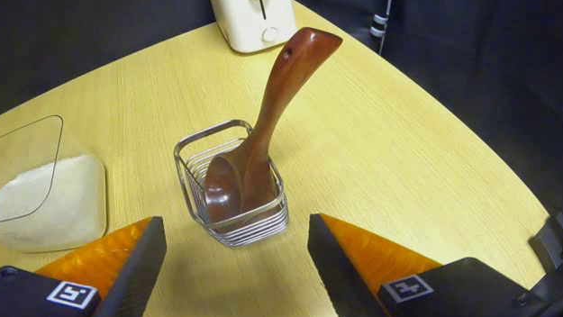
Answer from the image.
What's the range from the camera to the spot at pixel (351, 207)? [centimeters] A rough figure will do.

30

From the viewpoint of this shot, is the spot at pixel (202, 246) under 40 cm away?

Yep.

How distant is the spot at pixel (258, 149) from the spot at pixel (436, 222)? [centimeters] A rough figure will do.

21

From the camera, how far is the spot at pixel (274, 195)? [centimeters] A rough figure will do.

22

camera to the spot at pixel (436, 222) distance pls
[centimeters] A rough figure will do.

27

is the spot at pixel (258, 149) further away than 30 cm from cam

Nope.

